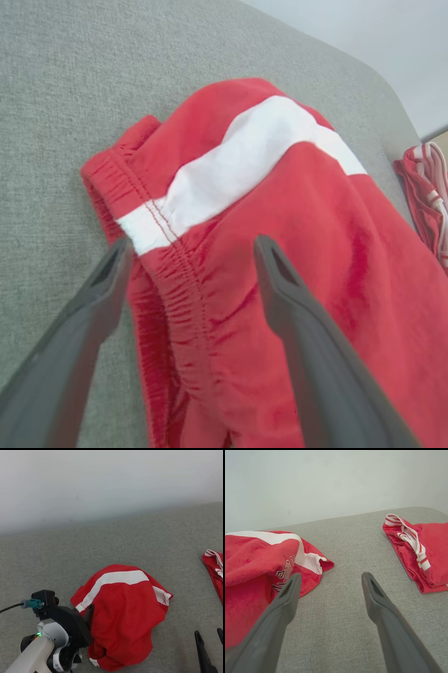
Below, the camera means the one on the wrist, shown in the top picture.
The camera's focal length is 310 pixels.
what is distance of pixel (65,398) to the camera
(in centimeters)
Relative to the camera, pixel (65,398) sits at a depth of 5.7 centimeters.
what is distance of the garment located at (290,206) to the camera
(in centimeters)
Relative to the camera, the garment located at (290,206) sits at a depth of 12.6 centimeters.
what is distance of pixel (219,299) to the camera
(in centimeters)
Relative to the camera, pixel (219,299) sits at a depth of 11.6 centimeters.
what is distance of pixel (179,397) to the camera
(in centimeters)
Relative to the camera, pixel (179,397) sits at a depth of 12.5 centimeters.
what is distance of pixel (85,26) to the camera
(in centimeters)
Relative to the camera, pixel (85,26) sits at a depth of 17.7 centimeters.
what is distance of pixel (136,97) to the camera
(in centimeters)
Relative to the camera, pixel (136,97) sits at a depth of 17.9 centimeters.
